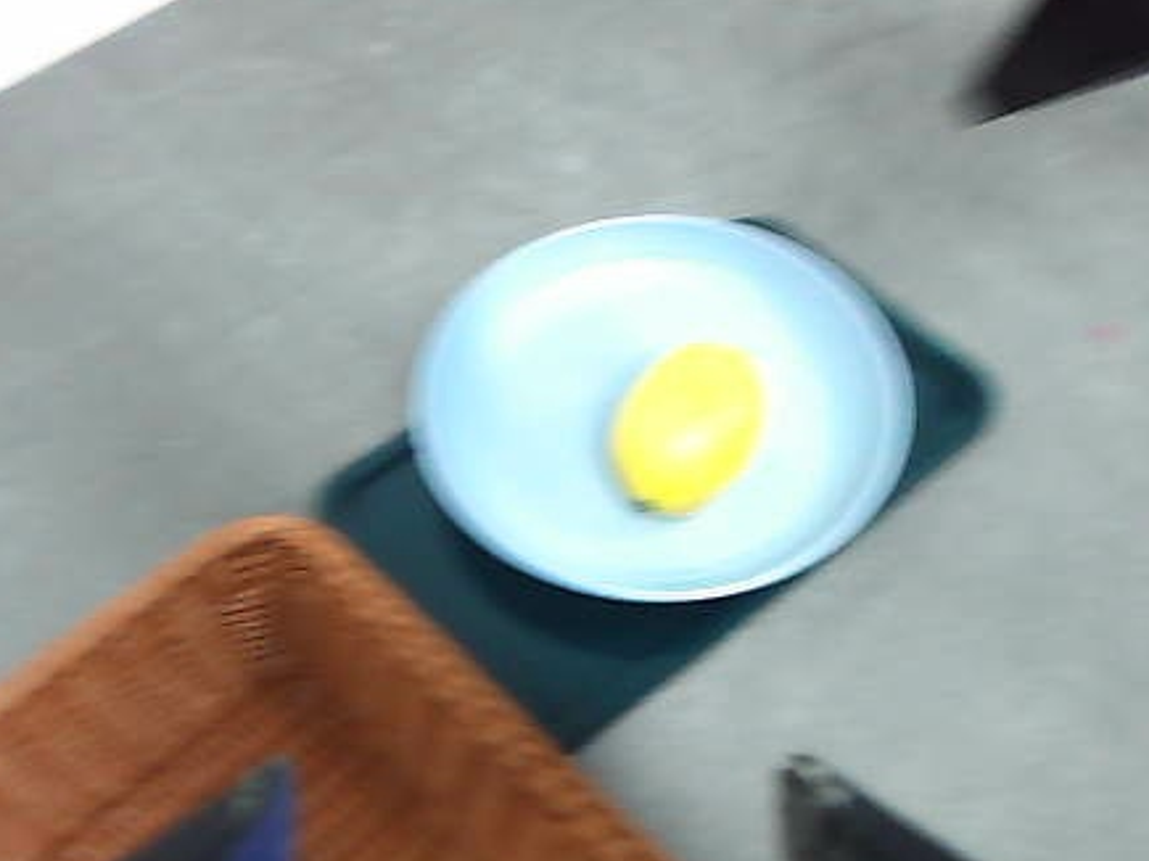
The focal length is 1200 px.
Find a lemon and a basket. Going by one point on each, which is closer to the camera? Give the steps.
Lemon: at (690, 421), depth ≈ 46.1 cm
Basket: at (460, 857), depth ≈ 41.7 cm
Comparison: 41.7 < 46.1
Closer: basket
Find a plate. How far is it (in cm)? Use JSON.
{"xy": [532, 357], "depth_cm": 54.3}
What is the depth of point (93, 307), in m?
0.59
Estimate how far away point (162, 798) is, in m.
0.44
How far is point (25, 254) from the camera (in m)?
0.61
